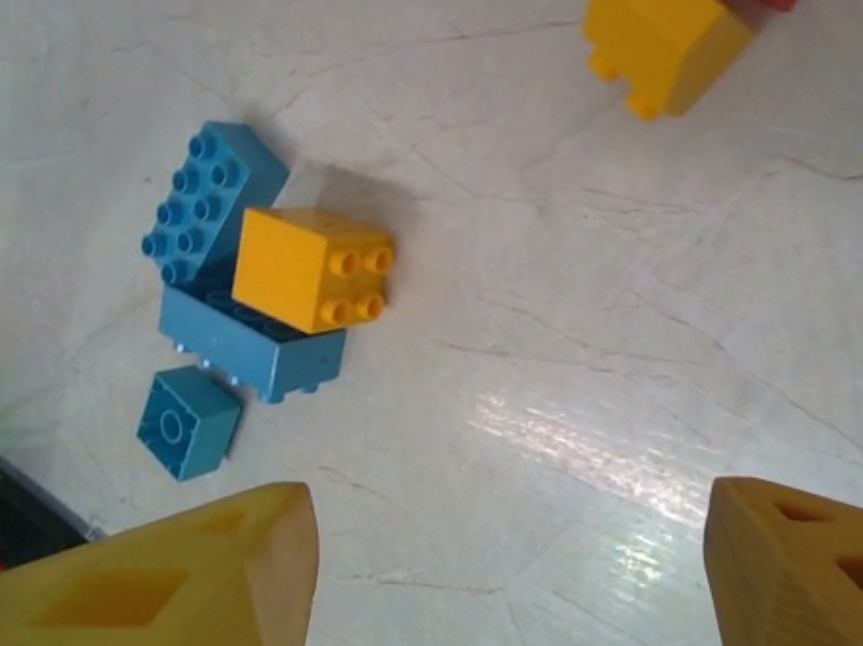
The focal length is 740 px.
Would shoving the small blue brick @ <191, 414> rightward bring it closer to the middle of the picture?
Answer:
Yes.
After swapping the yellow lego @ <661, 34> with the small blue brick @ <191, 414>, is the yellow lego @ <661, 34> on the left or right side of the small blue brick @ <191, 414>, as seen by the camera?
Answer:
Left.
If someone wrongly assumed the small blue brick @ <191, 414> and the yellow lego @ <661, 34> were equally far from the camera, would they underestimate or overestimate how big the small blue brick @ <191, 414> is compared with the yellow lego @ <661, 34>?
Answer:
Underestimate.
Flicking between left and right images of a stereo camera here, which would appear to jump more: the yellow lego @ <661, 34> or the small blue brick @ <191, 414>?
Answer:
The yellow lego.
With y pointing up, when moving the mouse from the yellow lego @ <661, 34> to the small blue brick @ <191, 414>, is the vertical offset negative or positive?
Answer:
Negative.
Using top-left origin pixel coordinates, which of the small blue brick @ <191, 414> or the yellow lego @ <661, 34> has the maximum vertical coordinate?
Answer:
The small blue brick.
